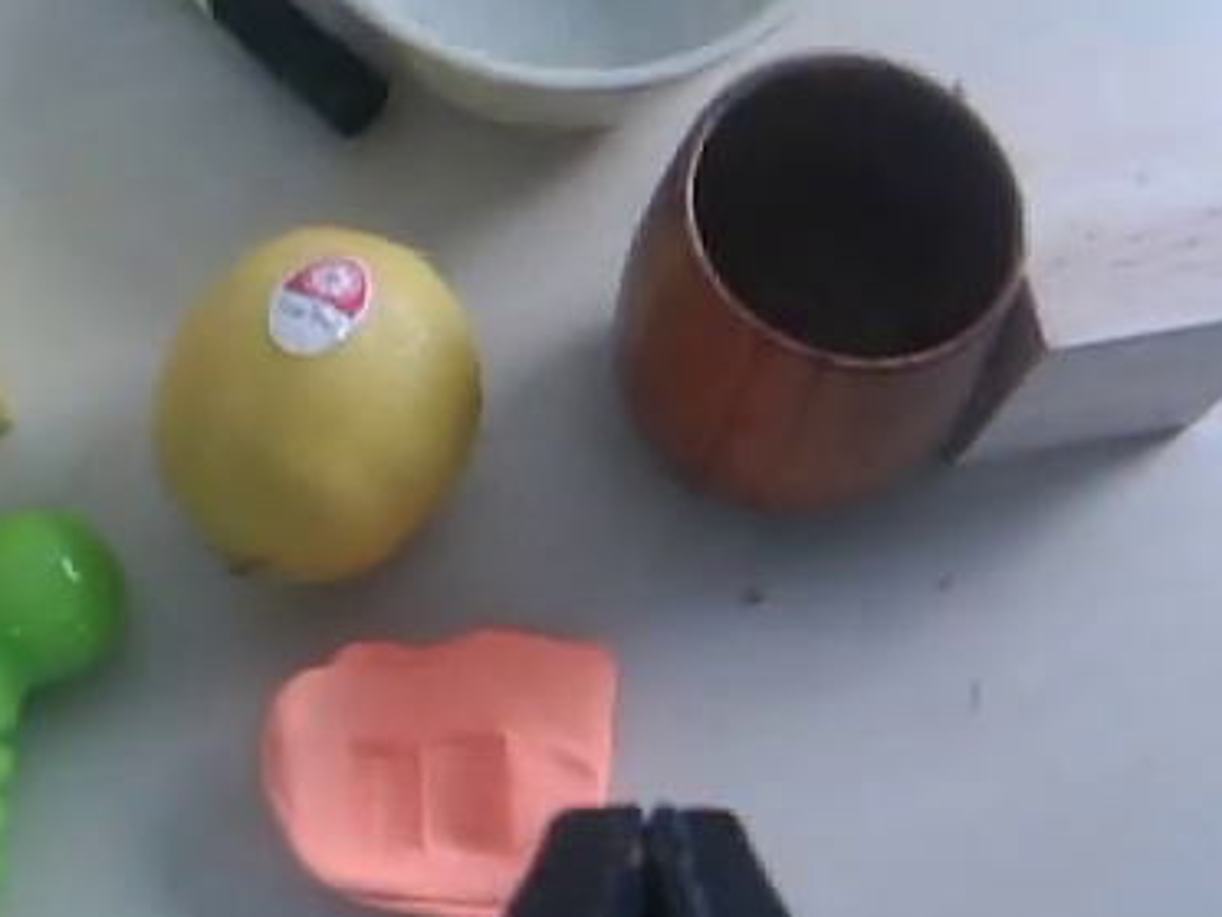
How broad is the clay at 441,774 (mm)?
I'd put it at 66mm.

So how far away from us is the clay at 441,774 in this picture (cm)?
Around 31.5cm.

